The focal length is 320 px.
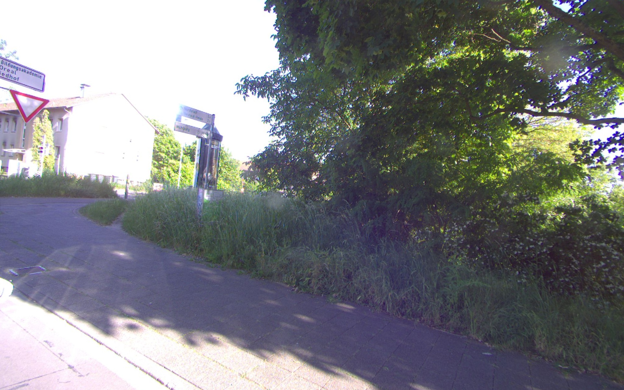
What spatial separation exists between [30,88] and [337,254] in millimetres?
9264

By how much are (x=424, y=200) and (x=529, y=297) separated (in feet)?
9.30

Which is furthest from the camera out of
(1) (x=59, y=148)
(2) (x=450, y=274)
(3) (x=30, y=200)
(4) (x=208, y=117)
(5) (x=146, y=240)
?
(1) (x=59, y=148)

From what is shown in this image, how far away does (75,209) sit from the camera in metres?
10.2

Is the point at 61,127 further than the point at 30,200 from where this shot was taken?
Yes

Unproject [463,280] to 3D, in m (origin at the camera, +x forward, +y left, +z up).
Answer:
(4.71, -2.20, -1.09)

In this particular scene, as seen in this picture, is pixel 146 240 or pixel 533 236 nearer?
pixel 533 236

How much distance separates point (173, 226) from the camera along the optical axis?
23.1ft

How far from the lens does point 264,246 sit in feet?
19.7

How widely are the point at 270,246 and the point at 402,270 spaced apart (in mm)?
2557

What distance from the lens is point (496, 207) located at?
8092 millimetres

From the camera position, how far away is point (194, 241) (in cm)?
674

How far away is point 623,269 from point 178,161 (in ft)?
146

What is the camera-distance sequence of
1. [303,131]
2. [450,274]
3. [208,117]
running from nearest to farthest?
[450,274], [208,117], [303,131]

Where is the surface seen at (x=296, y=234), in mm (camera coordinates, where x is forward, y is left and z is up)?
(7214, 379, -663)

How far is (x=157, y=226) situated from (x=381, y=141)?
5.54m

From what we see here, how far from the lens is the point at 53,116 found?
33616 mm

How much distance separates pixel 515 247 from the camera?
639 cm

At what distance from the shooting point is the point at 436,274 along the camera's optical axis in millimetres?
5367

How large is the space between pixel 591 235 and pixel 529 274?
4.80 feet

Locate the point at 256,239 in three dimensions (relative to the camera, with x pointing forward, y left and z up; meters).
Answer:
(6.60, 1.17, -0.71)

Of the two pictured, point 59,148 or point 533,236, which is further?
point 59,148

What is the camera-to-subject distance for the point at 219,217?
7.97 metres
